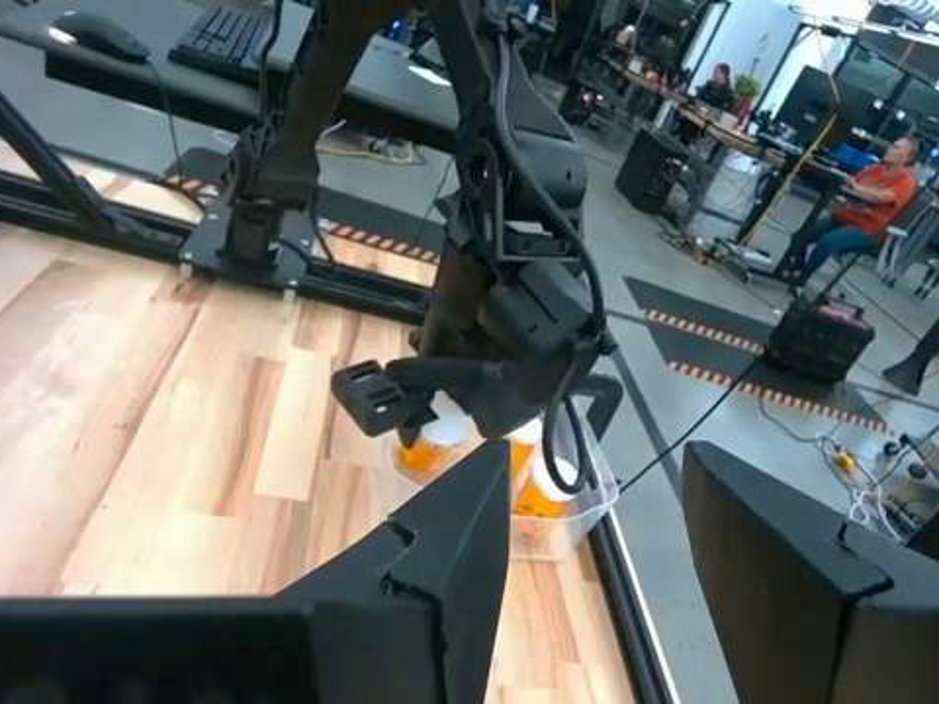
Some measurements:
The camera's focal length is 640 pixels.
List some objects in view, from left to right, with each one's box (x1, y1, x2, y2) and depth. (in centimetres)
black computer mouse: [53, 12, 149, 63], 90.5 cm
black keyboard: [168, 8, 264, 86], 107.0 cm
clear plastic container: [370, 409, 618, 561], 52.9 cm
black storage case: [616, 129, 689, 215], 515.0 cm
black computer monitor: [644, 33, 677, 70], 554.1 cm
green potted plant: [734, 74, 761, 129], 505.5 cm
black storage case: [763, 297, 874, 383], 354.0 cm
black computer monitor: [777, 66, 884, 147], 458.5 cm

